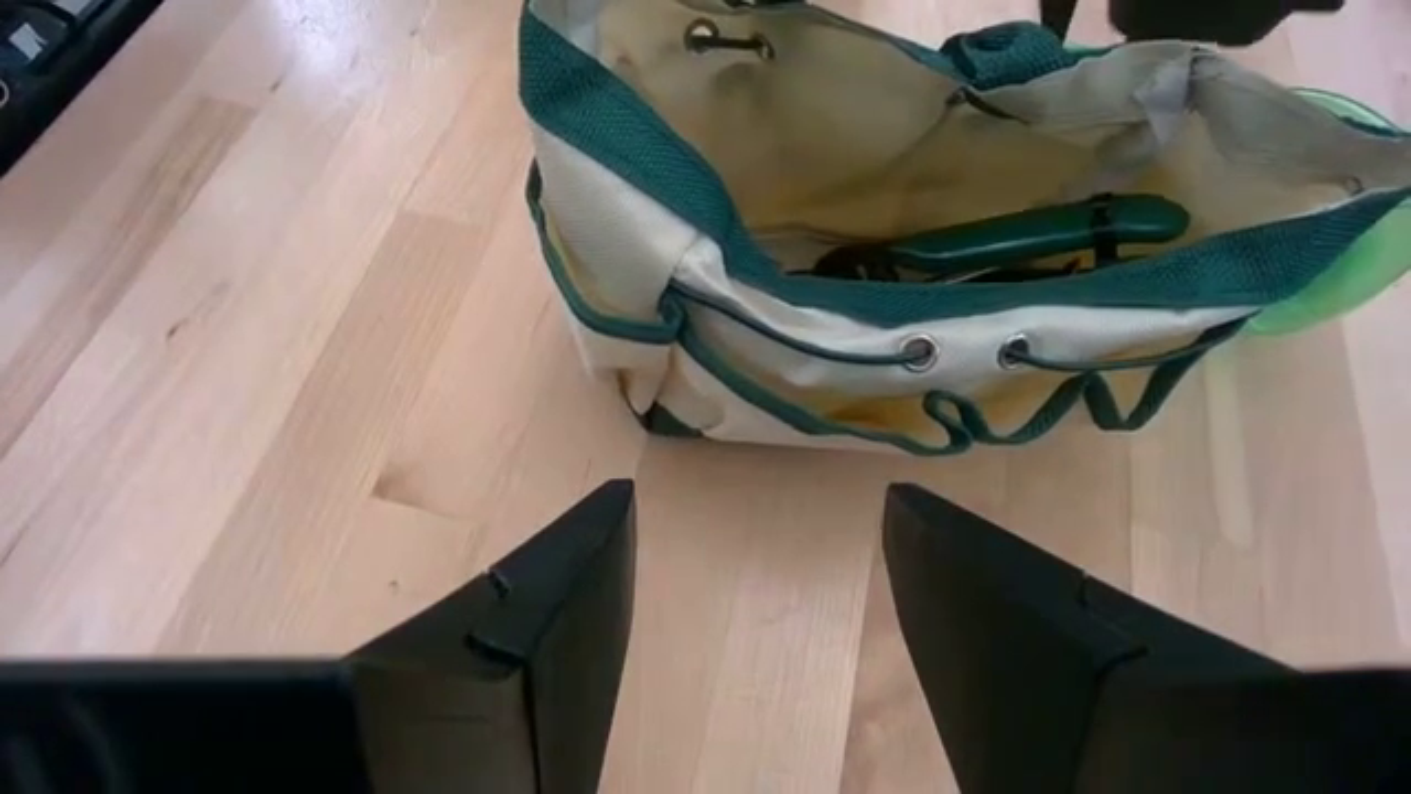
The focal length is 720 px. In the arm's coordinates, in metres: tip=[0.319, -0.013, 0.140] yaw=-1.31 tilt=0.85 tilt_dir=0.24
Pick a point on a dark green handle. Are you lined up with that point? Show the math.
Dark green handle: at (1037, 228)
Going straight down, the gripper lands at: (724, 658)
Offset right in the picture: about 0.097 m
Offset up in the picture: about 0.118 m
Picture right, in the arm's axes = (cos(yaw), sin(yaw)) = (cos(-1.31), sin(-1.31)) = (0.258, -0.966)
Picture up, in the arm's axes = (-sin(yaw), cos(yaw)) = (0.966, 0.258)
Move = offset right * picture right + offset up * picture up = 0.097 * (0.258, -0.966) + 0.118 * (0.966, 0.258) = (0.139, -0.063) m
Goal = tip + move = (0.319, -0.013) + (0.139, -0.063) = (0.458, -0.076) m
Distance to move = sqrt(0.139^2 + (-0.063)^2) = 0.153 m
Lined up (within 0.02 m)? 0.153 >= 0.02, so no
